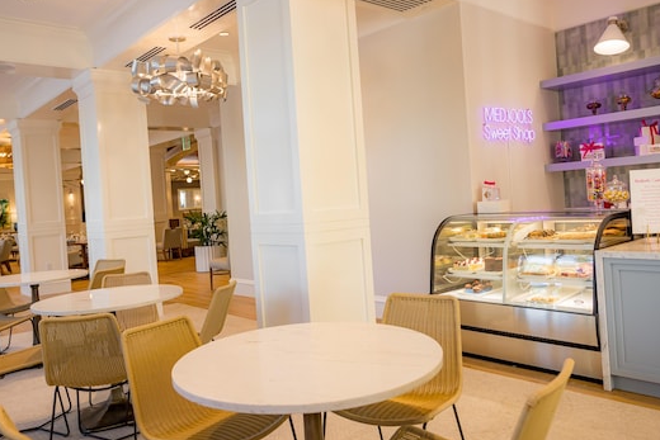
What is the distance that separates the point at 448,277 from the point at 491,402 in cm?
131

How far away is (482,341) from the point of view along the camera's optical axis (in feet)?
14.0

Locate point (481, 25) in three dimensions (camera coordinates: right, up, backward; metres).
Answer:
(1.50, 1.93, -5.16)

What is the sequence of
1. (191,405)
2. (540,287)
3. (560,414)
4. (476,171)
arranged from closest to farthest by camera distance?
(191,405) < (560,414) < (540,287) < (476,171)

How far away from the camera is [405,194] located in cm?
550

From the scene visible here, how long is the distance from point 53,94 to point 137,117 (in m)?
1.78

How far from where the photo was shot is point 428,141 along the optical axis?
5.27m

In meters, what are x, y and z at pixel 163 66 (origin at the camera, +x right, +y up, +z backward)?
(-1.41, 1.30, -4.35)

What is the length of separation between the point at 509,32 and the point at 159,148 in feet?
41.3

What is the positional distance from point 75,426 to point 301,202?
2.12 meters

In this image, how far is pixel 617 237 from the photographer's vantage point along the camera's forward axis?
379cm

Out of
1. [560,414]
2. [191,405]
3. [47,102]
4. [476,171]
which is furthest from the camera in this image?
[47,102]

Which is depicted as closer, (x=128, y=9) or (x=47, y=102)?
(x=128, y=9)

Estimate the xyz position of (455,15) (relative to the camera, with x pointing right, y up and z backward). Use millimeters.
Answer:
(1189, 1947, -4946)

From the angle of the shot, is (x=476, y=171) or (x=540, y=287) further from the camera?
(x=476, y=171)

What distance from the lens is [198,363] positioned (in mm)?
1984

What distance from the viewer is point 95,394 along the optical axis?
4054 millimetres

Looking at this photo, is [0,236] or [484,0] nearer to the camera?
[484,0]

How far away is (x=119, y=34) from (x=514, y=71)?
4.29 meters

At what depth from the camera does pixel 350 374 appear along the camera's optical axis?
176cm

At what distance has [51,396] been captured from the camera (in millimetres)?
4090

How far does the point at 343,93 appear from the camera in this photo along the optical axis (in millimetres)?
3737

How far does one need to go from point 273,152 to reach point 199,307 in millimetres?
4422
